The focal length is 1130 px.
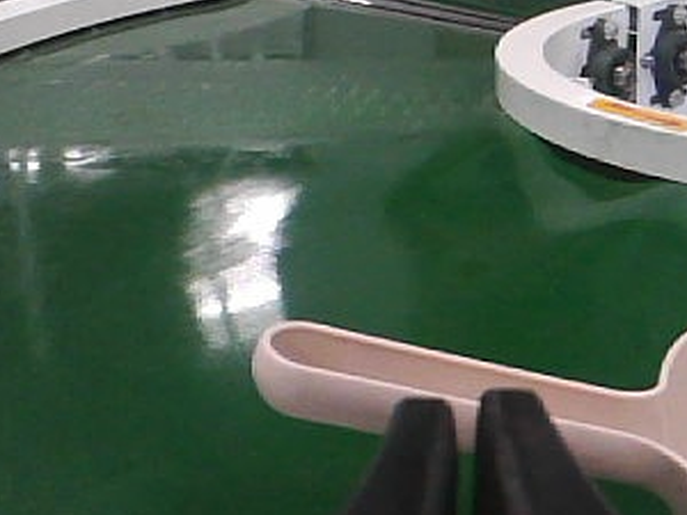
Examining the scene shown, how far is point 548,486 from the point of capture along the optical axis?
98 mm

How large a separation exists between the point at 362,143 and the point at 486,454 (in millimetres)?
704

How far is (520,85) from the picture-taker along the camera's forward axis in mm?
795

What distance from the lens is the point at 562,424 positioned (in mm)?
319

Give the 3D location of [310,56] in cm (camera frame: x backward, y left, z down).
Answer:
(-107.7, 3.3, -19.2)

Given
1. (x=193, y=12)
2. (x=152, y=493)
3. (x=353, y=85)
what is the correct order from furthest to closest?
(x=193, y=12), (x=353, y=85), (x=152, y=493)

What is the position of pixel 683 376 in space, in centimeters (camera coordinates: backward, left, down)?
(-36.6, -11.1, 4.0)

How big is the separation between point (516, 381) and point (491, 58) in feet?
2.419

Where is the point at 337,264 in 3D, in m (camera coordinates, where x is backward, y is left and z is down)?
(-0.616, 0.003, 0.004)

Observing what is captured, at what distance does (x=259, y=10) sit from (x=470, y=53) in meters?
0.338

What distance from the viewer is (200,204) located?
707 mm

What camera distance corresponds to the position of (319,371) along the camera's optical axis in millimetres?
320

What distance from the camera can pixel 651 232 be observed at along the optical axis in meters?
0.630

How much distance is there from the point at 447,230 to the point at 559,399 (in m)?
0.326

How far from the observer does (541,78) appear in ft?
2.613

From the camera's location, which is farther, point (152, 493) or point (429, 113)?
point (429, 113)

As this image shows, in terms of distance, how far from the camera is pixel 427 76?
3.211ft

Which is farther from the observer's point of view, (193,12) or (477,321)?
(193,12)

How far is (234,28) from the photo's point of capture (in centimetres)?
120.9

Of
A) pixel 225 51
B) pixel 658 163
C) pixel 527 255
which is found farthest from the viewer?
pixel 225 51

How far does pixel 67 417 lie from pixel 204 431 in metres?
0.060
